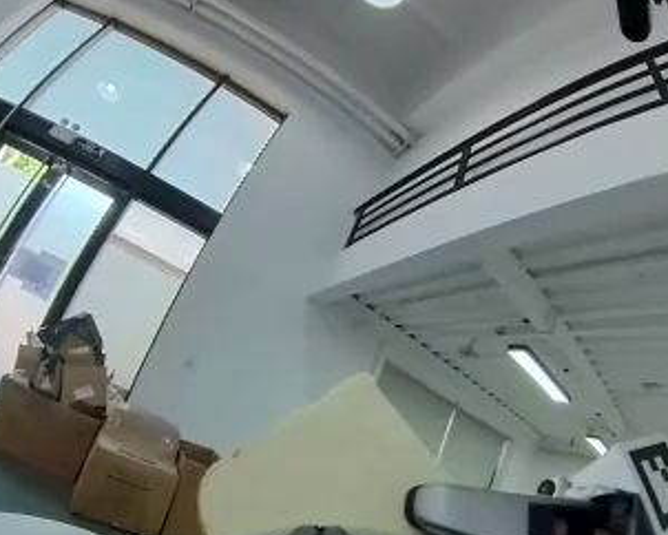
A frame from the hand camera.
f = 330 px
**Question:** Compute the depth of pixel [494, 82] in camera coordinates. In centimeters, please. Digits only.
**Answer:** 342.2

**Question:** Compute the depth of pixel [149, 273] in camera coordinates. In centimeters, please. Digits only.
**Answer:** 303.1

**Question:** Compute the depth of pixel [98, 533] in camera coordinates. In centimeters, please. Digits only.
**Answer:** 115.9

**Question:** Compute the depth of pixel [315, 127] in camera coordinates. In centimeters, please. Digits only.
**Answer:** 420.7

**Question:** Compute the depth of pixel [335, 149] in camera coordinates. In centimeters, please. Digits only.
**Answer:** 424.7

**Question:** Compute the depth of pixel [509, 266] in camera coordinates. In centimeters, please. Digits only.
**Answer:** 213.9

